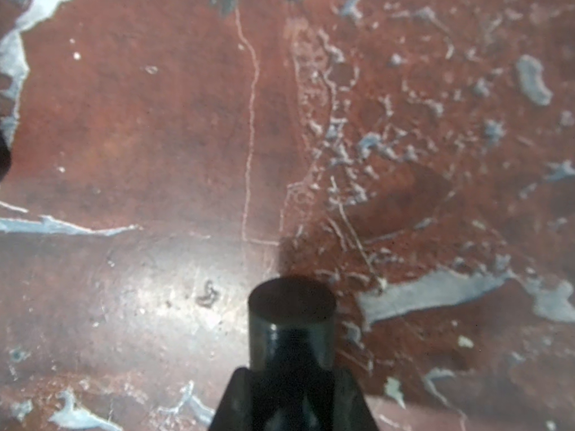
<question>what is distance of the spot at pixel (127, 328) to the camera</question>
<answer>11.5cm.</answer>
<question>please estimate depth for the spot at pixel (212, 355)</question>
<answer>11.2cm.</answer>
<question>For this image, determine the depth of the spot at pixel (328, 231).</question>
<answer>9.3cm.</answer>
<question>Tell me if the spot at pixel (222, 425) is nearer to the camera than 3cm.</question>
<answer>Nope.</answer>
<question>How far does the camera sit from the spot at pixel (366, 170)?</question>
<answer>8.7cm.</answer>
